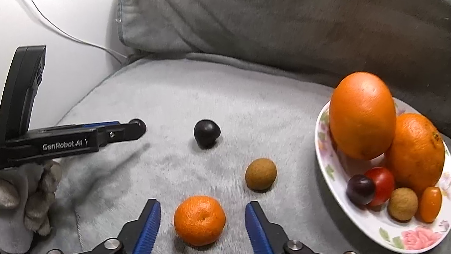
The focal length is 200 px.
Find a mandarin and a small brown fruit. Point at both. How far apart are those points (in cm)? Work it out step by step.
Mandarin: pixel (200, 220), depth ≈ 13.3 cm
Small brown fruit: pixel (261, 173), depth ≈ 15.7 cm
Offset across the image ≈ 5.6 cm
Depth offset = 15.7 − 13.3 = 2.4 cm
Total distance = √(offset across the image² + depth offset²) = √(5.6² + 2.4²) = 6.1 cm
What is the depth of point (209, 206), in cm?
14.0
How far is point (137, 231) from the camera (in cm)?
8.5
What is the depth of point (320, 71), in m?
0.234
